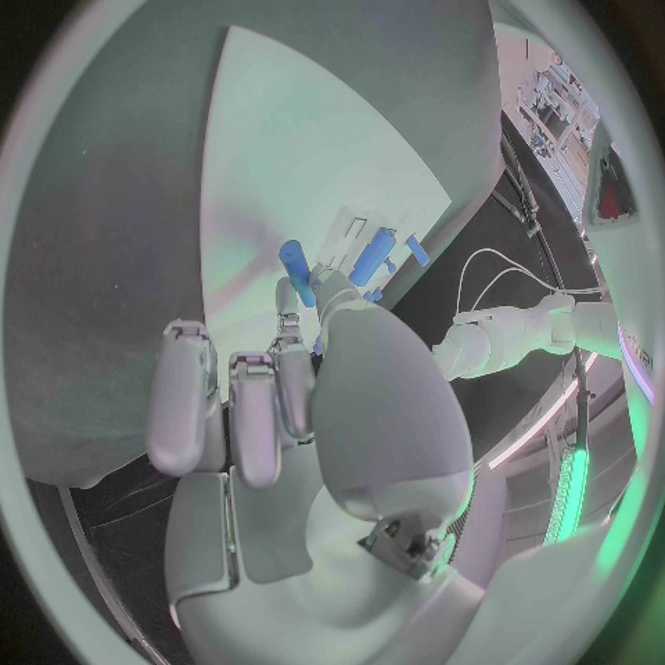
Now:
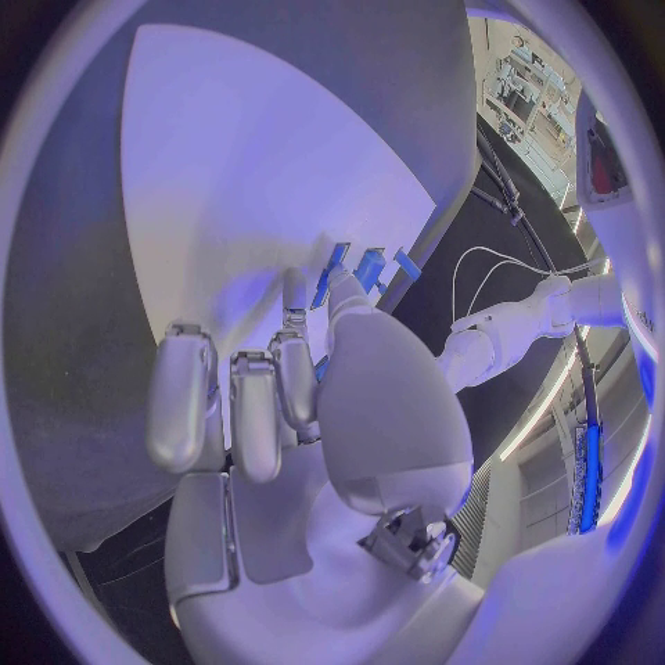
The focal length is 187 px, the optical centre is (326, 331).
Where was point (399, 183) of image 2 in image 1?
[416, 175]
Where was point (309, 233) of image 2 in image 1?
[334, 205]
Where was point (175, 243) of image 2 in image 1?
[233, 193]
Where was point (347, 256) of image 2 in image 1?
[363, 231]
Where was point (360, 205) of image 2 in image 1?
[379, 189]
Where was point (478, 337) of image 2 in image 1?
[477, 332]
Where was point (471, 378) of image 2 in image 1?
[465, 370]
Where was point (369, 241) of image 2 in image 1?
[383, 221]
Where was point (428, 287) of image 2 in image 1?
[437, 279]
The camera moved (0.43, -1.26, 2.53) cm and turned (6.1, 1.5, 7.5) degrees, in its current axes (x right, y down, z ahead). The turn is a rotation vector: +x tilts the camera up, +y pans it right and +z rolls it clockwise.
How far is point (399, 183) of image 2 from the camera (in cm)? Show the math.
In image 1: (416, 175)
Lens distortion: too large to triangulate
Depth ≈ 15.0 cm
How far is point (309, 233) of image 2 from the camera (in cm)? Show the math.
In image 1: (334, 205)
Lens distortion: too large to triangulate
Depth ≈ 11.5 cm
